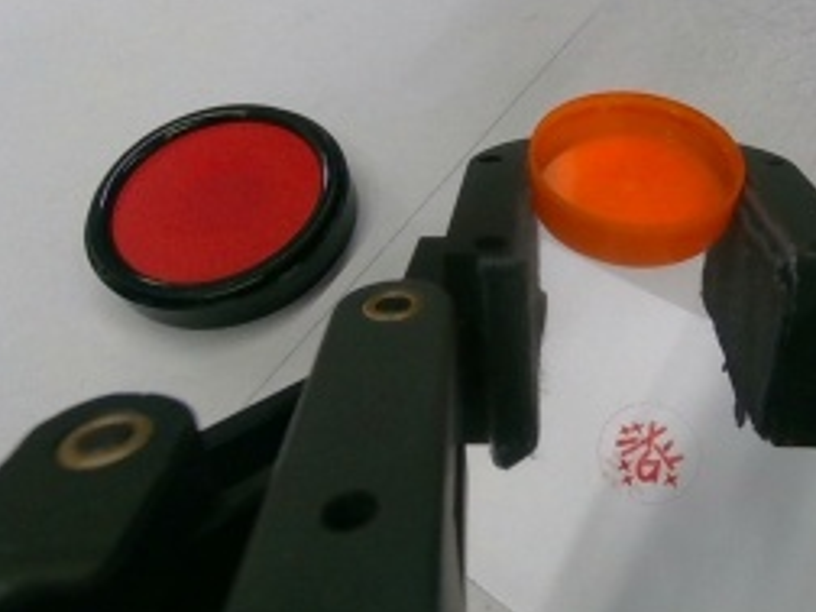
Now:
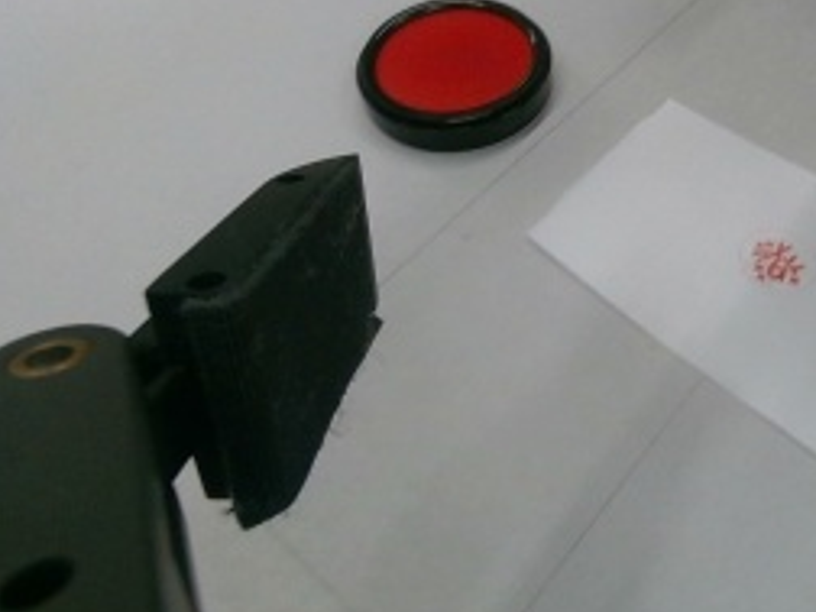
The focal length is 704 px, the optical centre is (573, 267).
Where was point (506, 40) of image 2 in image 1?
[289, 165]
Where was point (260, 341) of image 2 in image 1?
on the gripper
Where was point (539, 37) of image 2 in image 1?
[333, 154]
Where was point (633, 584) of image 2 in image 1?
out of view
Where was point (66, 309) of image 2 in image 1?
out of view
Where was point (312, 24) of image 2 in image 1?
[46, 151]
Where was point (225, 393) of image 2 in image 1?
on the gripper
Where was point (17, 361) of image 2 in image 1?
on the gripper
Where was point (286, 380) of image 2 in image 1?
on the gripper
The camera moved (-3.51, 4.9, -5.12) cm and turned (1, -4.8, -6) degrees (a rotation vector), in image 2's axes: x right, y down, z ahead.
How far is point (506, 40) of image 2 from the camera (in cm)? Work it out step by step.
Same point in image 1: (289, 165)
Lens distortion: small
Corrected for the turn = (289, 165) rotated by (-1, 4.8, 6) degrees = (367, 155)
Shift in x = 367 - 506 = -139 px
Pixels from centre = 367 - 573 = -206 px
Depth = (focal length * move right - pixels from centre * move ahead) / shift = (704 * (-3.51) - (-206) * (-5.12)) / (-139) = (-2471.04 - 1054.72) / (-139) = -3525.76 / (-139) = 25.4 cm
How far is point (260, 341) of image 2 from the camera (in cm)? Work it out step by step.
Same point in image 1: it moves with the camera, so can't triangulate
Estimated depth ≈ 7.6 cm
